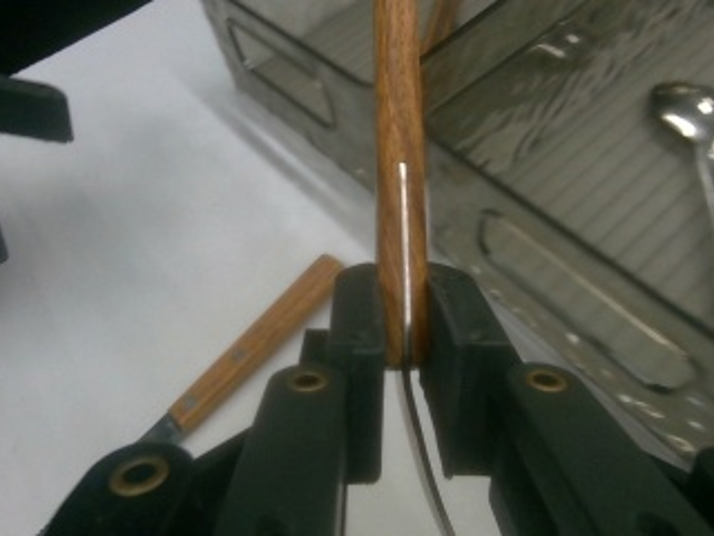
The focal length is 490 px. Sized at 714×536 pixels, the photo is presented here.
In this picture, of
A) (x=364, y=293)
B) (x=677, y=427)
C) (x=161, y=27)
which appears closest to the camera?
(x=364, y=293)

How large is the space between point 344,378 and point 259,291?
0.572 feet

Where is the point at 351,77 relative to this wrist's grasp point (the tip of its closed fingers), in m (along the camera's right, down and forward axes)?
(-0.011, -0.082, 0.079)

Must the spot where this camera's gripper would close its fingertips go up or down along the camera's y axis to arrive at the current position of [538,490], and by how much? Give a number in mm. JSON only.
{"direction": "down", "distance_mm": 19}

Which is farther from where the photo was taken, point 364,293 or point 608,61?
point 608,61

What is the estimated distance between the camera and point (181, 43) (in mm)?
344

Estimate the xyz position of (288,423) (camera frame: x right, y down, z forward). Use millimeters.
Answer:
(-8, 19, 58)

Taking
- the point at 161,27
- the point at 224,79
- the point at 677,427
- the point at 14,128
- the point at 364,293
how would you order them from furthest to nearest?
the point at 161,27, the point at 224,79, the point at 14,128, the point at 677,427, the point at 364,293

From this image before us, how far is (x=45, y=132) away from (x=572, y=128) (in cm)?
25.8

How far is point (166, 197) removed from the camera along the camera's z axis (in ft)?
0.90

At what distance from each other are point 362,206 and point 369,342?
0.615ft

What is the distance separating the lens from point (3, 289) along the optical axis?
0.838ft

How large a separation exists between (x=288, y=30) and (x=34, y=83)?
166 mm

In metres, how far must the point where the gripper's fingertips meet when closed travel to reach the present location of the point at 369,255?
0.13

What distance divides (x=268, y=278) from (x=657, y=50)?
258 mm

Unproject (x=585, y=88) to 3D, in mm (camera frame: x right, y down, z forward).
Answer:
(121, -95, 256)

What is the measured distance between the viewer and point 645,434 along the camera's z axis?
0.598ft

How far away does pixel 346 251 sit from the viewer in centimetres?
24.2

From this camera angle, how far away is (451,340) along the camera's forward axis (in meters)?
0.07

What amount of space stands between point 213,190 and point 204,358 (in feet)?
0.32

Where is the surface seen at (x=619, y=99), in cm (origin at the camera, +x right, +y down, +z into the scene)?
(14.5, -9.3, 26.6)

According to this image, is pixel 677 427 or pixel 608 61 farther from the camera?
pixel 608 61

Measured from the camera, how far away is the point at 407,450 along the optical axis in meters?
0.19

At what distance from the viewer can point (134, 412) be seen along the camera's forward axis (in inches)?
8.41

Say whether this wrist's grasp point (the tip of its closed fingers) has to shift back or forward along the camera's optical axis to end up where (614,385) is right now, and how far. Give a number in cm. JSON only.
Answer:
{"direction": "forward", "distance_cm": 6.7}

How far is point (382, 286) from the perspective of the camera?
0.274ft

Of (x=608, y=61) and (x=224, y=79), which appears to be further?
(x=224, y=79)
